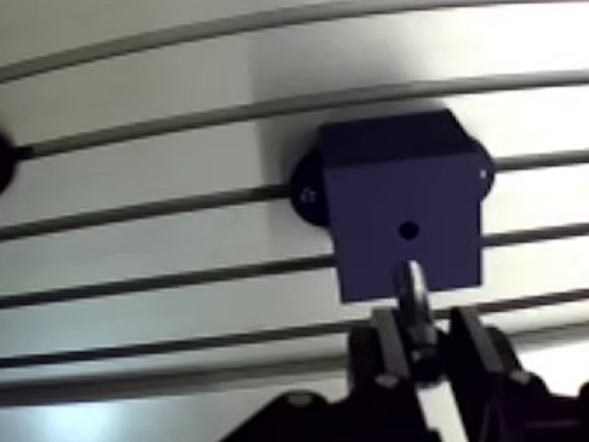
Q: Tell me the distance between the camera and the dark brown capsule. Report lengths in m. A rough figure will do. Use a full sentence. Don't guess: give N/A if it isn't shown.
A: N/A
Q: What's the depth to the point at (x=262, y=295)? Report lengths in m. A rough figure will do. Use a full sentence.
A: The z-distance from the camera to the point at (x=262, y=295) is 0.42 m.
Q: Given 0.8 m, is the block nearer the camera than that? Reply YES or NO. Don't guess: give N/A if it isn't shown.
A: YES
Q: How far from the camera would you say the point at (x=530, y=87) is? Report lengths in m. A rough figure will do. Use a full sentence.
A: The distance from the camera to the point at (x=530, y=87) comes out to 0.36 m.
